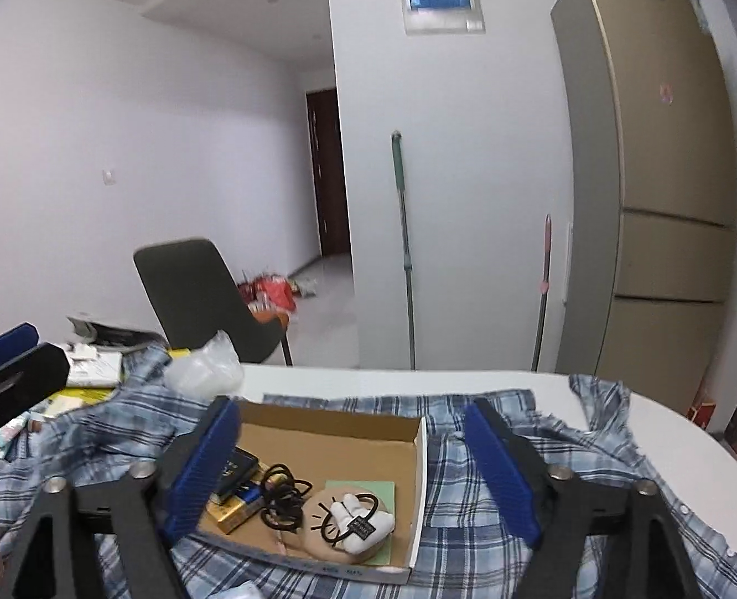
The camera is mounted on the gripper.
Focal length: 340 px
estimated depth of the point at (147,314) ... 1.748 m
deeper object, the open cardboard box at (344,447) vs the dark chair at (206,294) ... The dark chair
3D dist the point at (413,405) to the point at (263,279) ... 2.310 m
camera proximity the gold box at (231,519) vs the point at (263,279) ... The gold box at (231,519)
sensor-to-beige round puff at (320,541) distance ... 0.233 m
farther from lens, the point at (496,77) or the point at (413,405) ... The point at (496,77)
